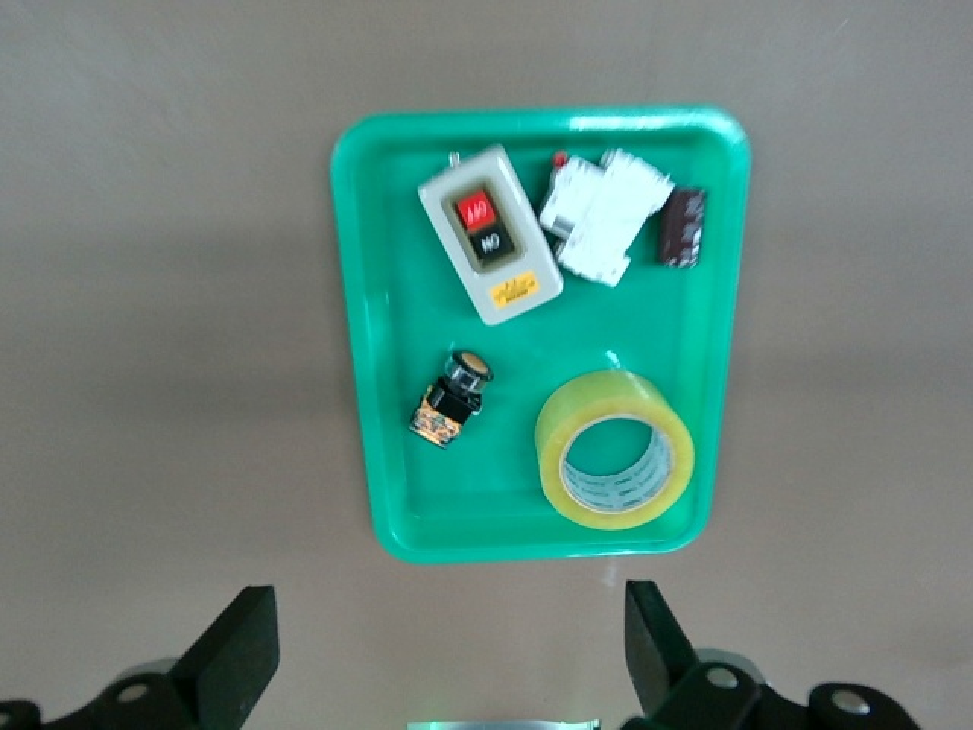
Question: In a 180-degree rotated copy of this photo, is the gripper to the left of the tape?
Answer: no

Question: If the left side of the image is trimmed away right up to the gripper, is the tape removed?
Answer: no

